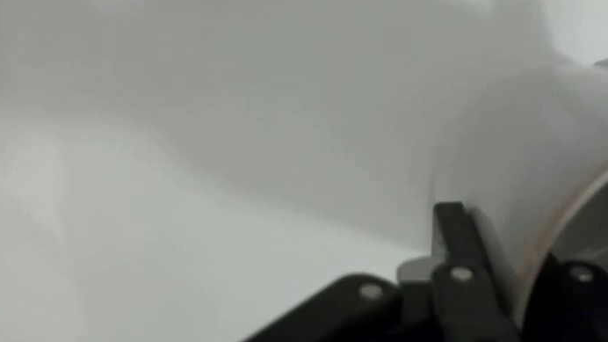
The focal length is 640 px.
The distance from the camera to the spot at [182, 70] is 23.3 cm.
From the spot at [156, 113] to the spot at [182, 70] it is 1.8 cm.
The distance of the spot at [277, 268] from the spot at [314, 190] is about 3.5 cm.
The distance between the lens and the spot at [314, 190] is 24.4 cm.
